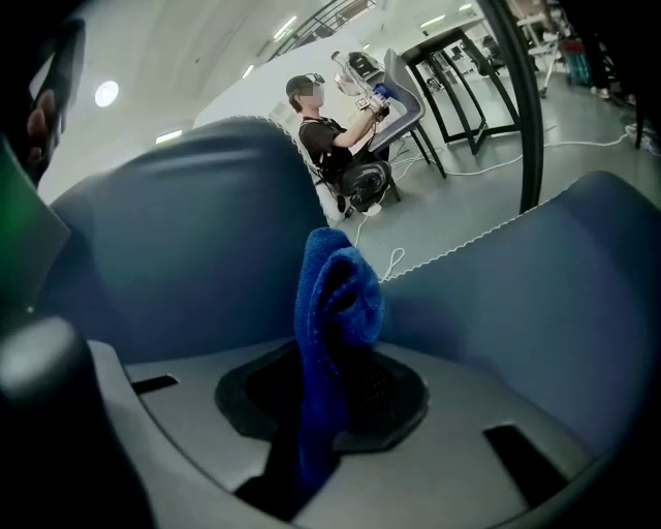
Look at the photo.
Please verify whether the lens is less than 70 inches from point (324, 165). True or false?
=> true
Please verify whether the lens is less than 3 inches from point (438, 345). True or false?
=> false
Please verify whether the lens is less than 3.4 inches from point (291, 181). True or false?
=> false
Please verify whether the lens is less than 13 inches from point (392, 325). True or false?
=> true
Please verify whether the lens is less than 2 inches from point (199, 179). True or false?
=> false
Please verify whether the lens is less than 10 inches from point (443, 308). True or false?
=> true
